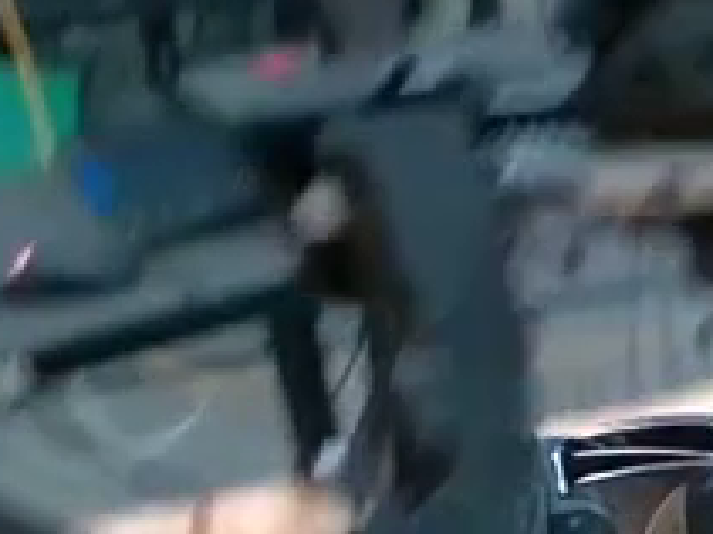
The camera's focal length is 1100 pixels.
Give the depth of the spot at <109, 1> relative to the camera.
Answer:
3.90 meters.
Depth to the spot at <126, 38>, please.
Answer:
Its depth is about 3.95 meters.
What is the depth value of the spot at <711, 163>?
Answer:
The depth is 0.19 meters.
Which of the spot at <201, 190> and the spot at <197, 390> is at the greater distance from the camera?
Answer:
It would be the spot at <197, 390>.
